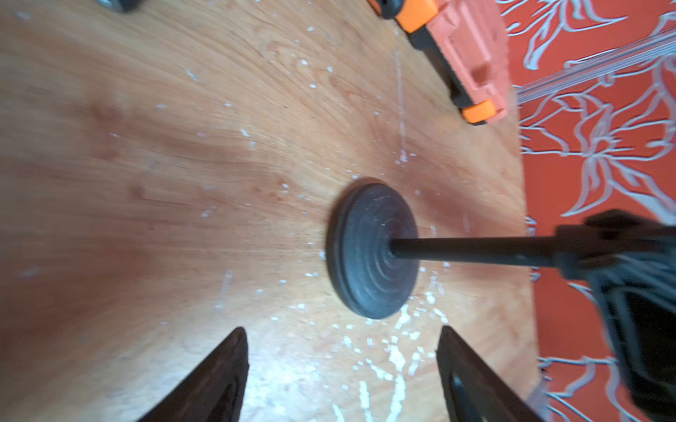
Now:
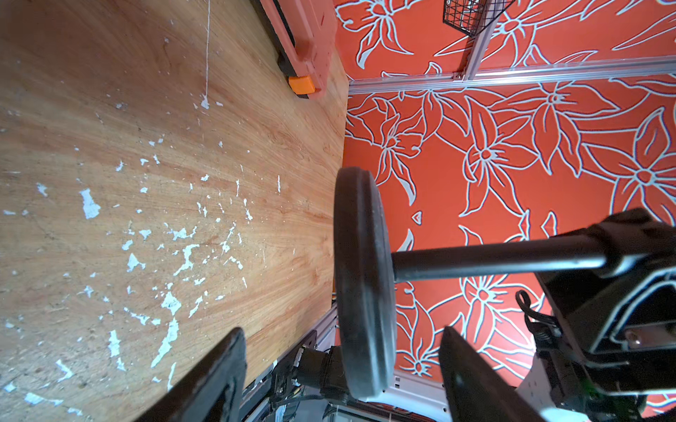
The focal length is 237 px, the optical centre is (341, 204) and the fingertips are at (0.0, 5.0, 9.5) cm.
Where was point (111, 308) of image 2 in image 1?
[360, 359]
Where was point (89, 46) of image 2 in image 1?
[337, 135]
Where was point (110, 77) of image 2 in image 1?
[349, 156]
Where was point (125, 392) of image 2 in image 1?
out of view
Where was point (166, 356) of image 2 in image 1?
[399, 416]
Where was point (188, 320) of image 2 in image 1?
[411, 379]
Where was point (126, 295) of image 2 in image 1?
[368, 347]
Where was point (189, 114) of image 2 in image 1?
[395, 170]
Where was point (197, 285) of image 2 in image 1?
[413, 339]
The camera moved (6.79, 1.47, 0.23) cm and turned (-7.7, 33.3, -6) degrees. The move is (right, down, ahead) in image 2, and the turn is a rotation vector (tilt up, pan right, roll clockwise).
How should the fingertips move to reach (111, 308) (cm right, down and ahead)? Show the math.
In image 1: (360, 359)
Lens distortion: small
With the camera's turn undone = (360, 359) rotated by (7.7, -33.3, 6) degrees = (199, 329)
Shift in x = 199 - 111 = 88 px
Pixels from centre = 199 - 341 = -142 px
Depth = (focal length · move right - pixels from centre · move ahead) / shift = (237 · 6.79 - (-142) · 0.23) / 88 = (1609.23 - (-32.66)) / 88 = 1641.89 / 88 = 18.7 cm
Right of the camera ≈ -18.3 cm
Down from the camera ≈ 7.7 cm
Offset = (right, down, depth) - fingertips = (-18.3, 7.7, 18.7) - (0.0, 5.0, 9.5) = (-18.3, 2.7, 9.2) cm
Between the fingers? no
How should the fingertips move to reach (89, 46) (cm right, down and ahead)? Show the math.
In image 1: (337, 135)
Lens distortion: small
With the camera's turn undone = (337, 135) rotated by (7.7, -33.3, 6) degrees = (187, 71)
Shift in x = 187 - 89 = 98 px
Pixels from centre = 187 - 341 = -154 px
Depth = (focal length · move right - pixels from centre · move ahead) / shift = (237 · 6.79 - (-154) · 0.23) / 98 = (1609.23 - (-35.42)) / 98 = 1644.65 / 98 = 16.8 cm
Right of the camera ≈ -18.0 cm
Down from the camera ≈ -10.5 cm
Offset = (right, down, depth) - fingertips = (-18.0, -10.5, 16.8) - (0.0, 5.0, 9.5) = (-18.0, -15.5, 7.3) cm
Between the fingers? no
